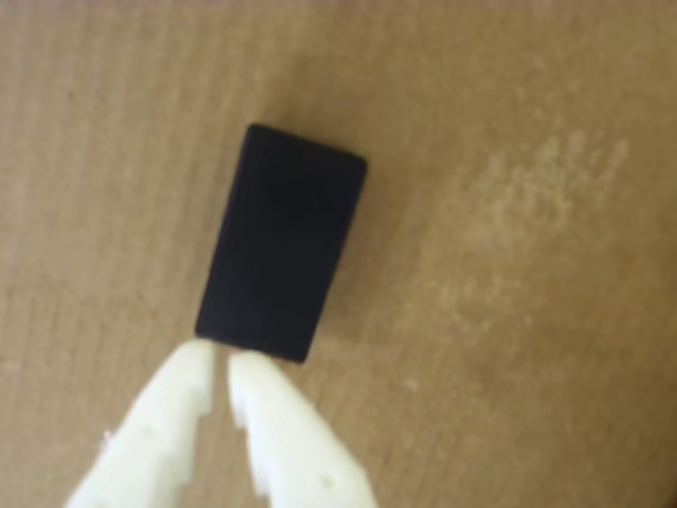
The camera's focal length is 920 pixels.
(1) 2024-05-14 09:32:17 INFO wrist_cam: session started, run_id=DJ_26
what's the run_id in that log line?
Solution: The run_id is DJ_26.
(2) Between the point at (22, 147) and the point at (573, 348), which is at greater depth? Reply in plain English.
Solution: The point at (573, 348).
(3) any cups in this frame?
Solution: No, there are no cups in view.
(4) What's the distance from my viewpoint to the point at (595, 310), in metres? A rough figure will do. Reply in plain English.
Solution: Roughly 0.18m from the viewpoint.
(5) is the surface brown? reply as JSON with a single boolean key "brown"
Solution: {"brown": true}
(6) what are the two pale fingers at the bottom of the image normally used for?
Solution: They're gripper fingers, used for grasping and holding objects.
